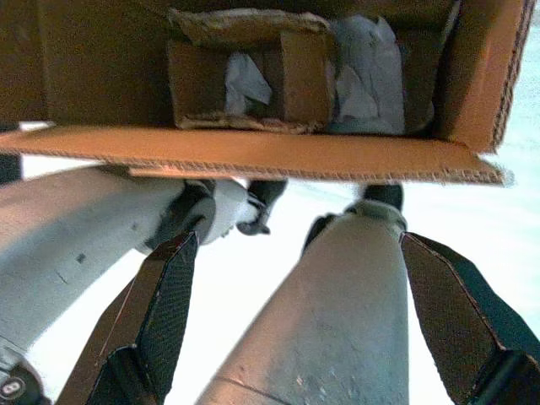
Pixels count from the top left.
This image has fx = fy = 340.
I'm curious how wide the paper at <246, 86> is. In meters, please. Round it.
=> ~0.06 m
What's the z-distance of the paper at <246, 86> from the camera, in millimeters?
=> ~460 mm
